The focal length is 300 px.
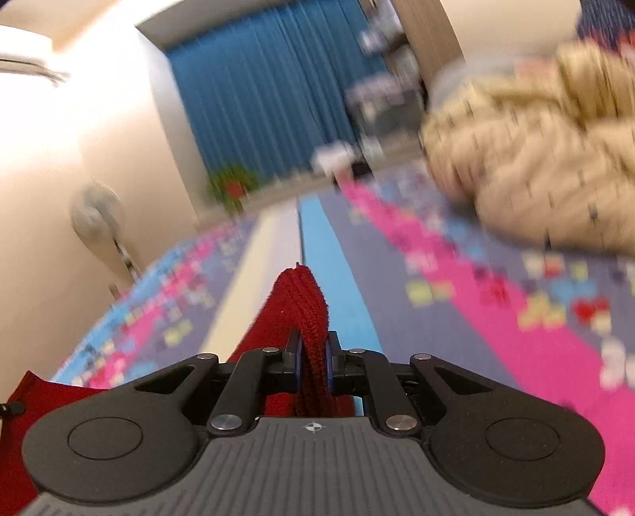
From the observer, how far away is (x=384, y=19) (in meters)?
1.759

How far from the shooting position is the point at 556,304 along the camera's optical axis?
31.1 centimetres

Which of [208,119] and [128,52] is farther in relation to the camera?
[208,119]

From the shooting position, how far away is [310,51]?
2127 millimetres

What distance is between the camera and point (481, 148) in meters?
0.507

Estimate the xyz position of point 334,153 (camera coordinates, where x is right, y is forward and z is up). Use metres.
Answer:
(0.152, 2.111, 0.839)

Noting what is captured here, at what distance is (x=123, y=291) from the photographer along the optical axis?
6.559 ft

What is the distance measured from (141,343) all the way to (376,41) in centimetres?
275.9

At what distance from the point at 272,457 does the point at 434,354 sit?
33.3 cm

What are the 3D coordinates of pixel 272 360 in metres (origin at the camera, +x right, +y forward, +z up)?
(-0.014, 0.095, -0.031)

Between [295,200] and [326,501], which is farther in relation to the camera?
[295,200]

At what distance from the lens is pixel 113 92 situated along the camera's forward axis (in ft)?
5.375

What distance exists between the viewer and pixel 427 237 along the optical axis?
0.675 metres

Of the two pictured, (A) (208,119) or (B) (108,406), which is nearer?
(B) (108,406)

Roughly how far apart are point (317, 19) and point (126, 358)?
113.59 inches

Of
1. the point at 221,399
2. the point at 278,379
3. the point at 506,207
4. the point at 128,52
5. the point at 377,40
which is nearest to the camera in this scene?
the point at 221,399

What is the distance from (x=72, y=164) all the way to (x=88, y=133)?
0.954ft

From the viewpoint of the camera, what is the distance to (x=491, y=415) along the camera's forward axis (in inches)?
2.10

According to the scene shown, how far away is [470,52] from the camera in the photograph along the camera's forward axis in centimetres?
152.7

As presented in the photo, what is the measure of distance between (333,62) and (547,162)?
2.436 meters

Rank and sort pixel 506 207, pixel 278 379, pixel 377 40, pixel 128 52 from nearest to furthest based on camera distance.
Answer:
pixel 278 379 → pixel 506 207 → pixel 128 52 → pixel 377 40

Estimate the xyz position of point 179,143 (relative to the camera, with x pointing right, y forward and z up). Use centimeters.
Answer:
(-105.4, 203.4, 96.0)

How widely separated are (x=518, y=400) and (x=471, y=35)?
2.382m
